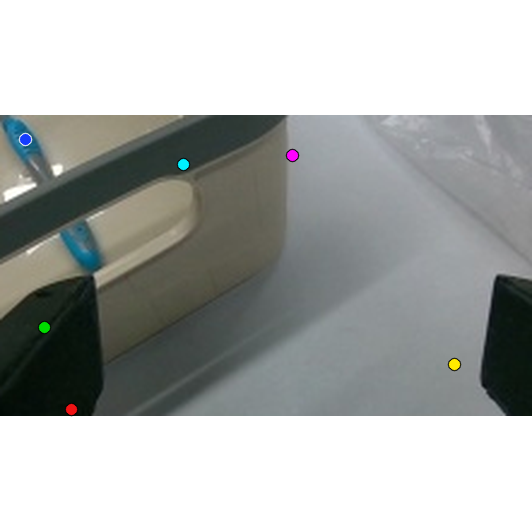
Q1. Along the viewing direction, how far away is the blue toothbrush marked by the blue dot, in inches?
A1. 10.5 inches

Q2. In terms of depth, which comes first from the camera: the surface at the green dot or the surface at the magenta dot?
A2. the surface at the green dot

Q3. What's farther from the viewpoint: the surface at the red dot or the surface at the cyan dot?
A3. the surface at the cyan dot

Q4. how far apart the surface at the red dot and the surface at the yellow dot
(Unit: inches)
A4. 5.6 inches

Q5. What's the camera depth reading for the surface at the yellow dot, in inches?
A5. 7.3 inches

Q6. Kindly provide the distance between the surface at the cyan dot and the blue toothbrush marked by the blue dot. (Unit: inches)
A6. 6.5 inches

